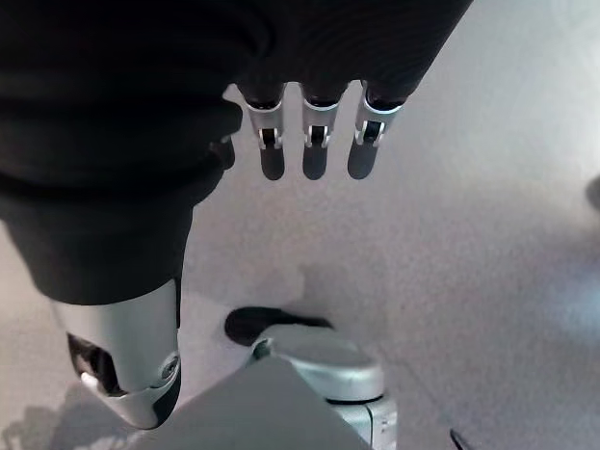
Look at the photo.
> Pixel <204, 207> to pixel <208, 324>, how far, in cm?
Somewhere around 23.3 centimetres.
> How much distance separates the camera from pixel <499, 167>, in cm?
It's 66.5 centimetres away.
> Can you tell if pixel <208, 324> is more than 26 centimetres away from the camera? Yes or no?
yes
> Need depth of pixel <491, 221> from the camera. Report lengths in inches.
The camera is 24.8 inches from pixel <491, 221>.
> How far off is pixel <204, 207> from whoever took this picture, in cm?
The camera is 61.9 centimetres from pixel <204, 207>.
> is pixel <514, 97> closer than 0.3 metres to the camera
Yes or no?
no
